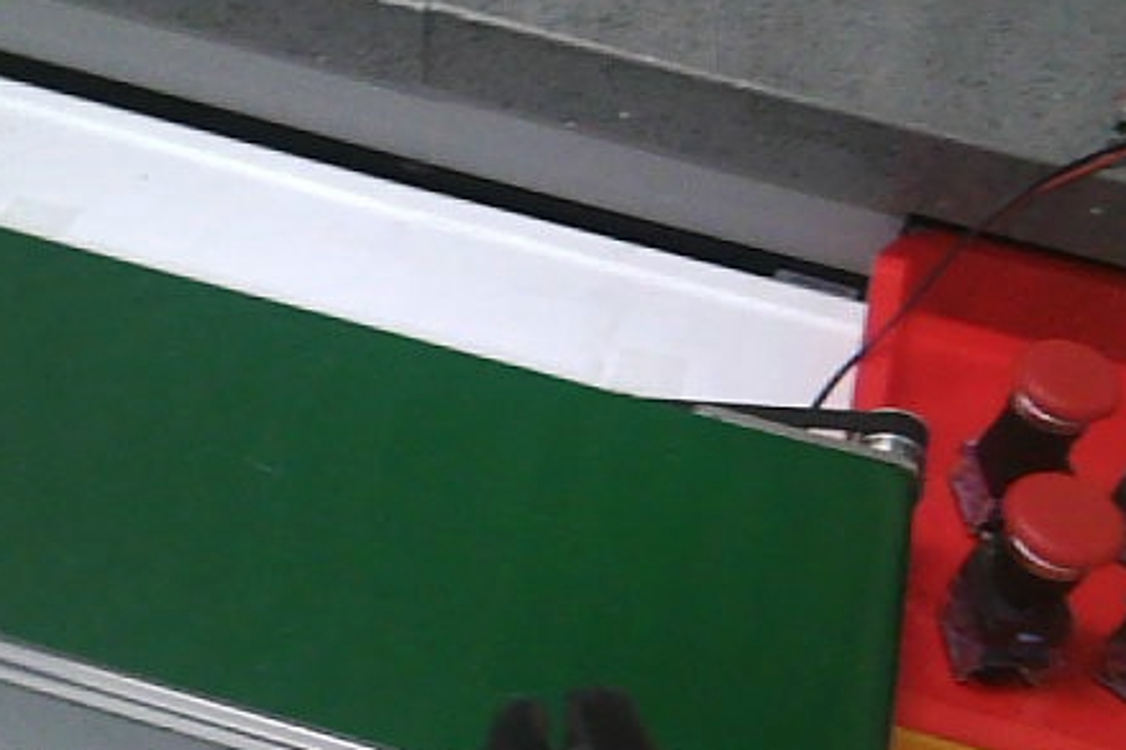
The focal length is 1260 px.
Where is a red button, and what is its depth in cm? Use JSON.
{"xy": [1065, 531], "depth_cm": 39.2}
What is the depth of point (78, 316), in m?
0.425
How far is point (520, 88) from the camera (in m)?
0.540
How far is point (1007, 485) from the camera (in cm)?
46.5
